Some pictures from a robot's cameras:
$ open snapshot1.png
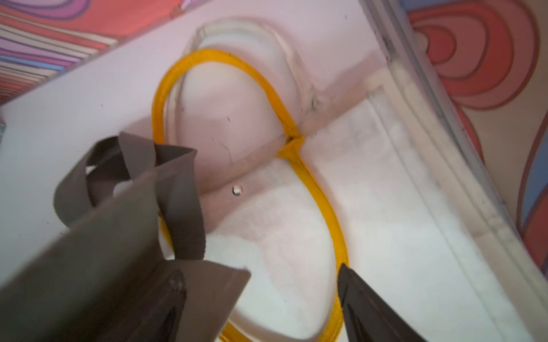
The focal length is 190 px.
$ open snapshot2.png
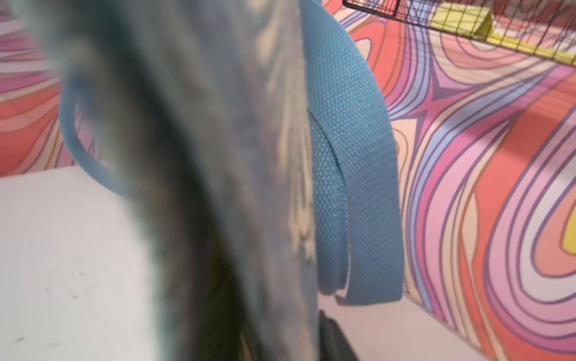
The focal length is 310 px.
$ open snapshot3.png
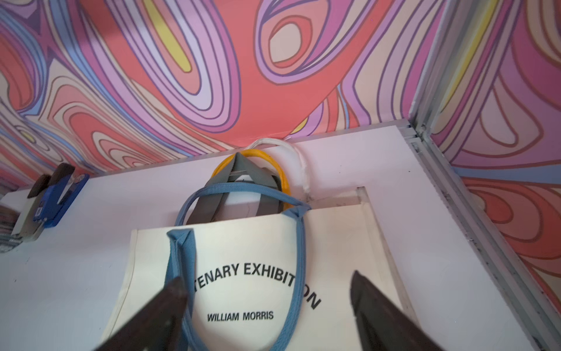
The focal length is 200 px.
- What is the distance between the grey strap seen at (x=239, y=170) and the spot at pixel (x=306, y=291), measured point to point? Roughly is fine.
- 0.23 m.
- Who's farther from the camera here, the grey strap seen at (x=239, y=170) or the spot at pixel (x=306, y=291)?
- The grey strap seen at (x=239, y=170).
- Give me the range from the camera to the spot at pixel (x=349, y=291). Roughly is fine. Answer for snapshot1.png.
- 0.09 m.
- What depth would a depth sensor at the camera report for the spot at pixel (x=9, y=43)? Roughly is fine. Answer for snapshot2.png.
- 0.48 m.
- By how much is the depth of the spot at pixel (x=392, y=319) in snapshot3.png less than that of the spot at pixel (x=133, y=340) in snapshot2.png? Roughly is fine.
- 0.30 m.
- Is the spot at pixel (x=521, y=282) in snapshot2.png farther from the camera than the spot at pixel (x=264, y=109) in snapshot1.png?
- Yes.
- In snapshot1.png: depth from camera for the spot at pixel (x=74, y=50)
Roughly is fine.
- 0.34 m.
